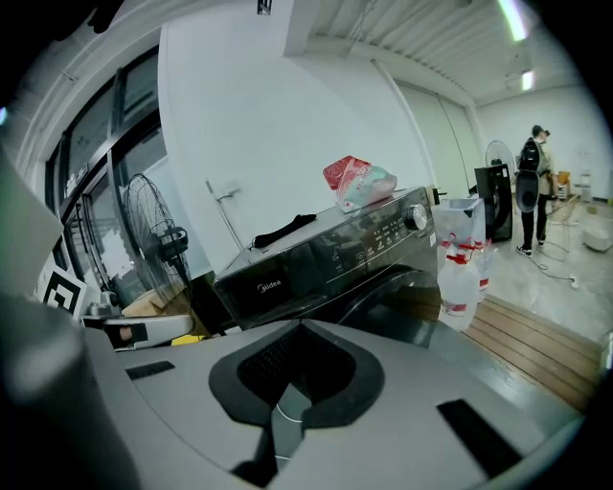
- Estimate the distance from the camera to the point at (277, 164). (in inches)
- Roughly 34.2 inches from the viewpoint.
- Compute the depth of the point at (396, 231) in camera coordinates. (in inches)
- I'd estimate 11.6 inches.
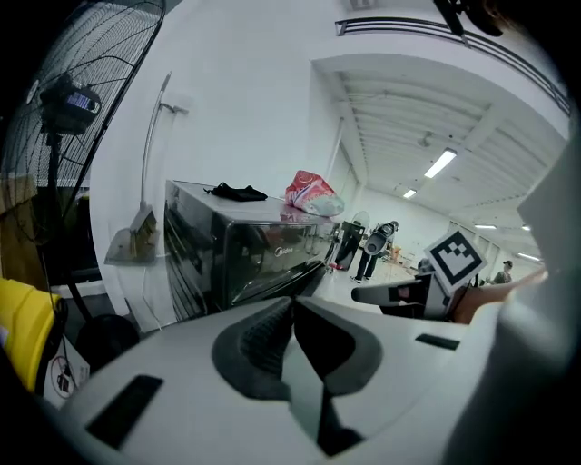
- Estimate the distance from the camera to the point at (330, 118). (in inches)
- Roughly 57.8 inches from the viewpoint.
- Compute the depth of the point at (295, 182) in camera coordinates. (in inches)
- I'd estimate 21.2 inches.
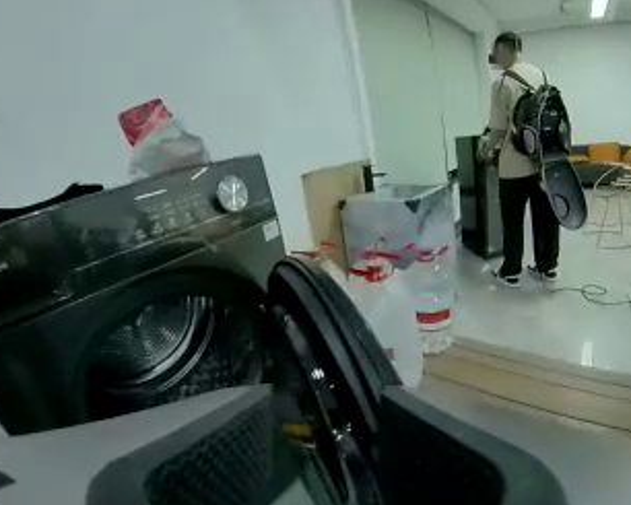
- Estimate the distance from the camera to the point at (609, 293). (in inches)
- Roughly 57.4 inches from the viewpoint.
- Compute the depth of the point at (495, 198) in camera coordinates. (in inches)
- I'd estimate 88.1 inches.
